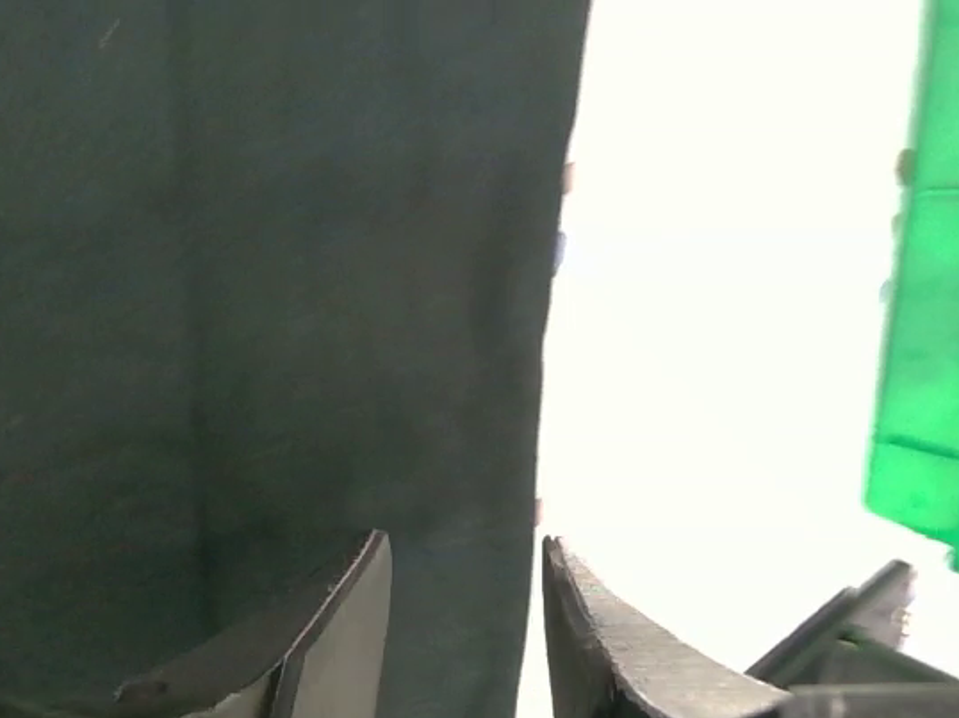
how far forward along the gripper's pointing direction is the black cloth @ (237, 239) relative to the finger tips
(in mm) -> 46mm
The black cloth @ (237, 239), left of the hand or right of it? -> Left
